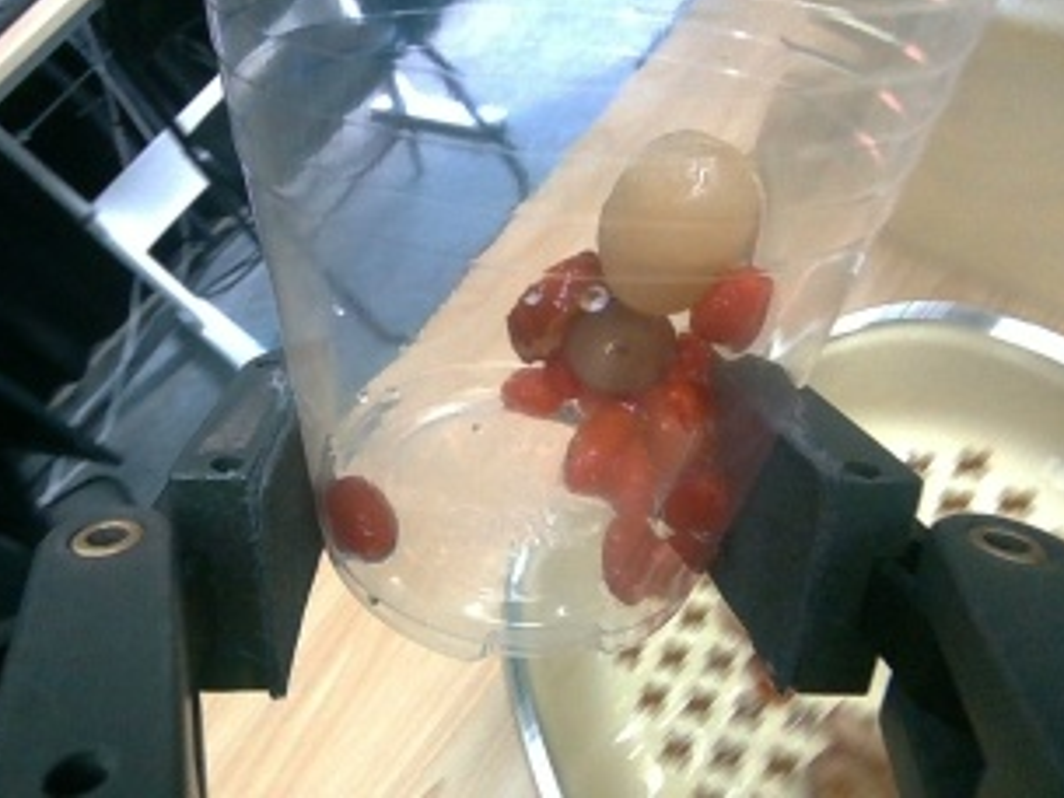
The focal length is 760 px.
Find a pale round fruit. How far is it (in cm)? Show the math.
Location: (680, 222)
Endpoints: (612, 290), (748, 154)
Span in pixels = √((748 − 612)² + (290 − 154)²) = 192 px
True span ≈ 1.5 cm
Depth = focal length × true span ÷ span in pixels = 760 × 1.5 ÷ 192 = 5.9 cm
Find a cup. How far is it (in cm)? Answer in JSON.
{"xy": [537, 309], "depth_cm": 6.8}
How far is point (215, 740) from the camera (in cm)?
36.8
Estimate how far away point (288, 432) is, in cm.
8.5
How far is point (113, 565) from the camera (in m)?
0.066
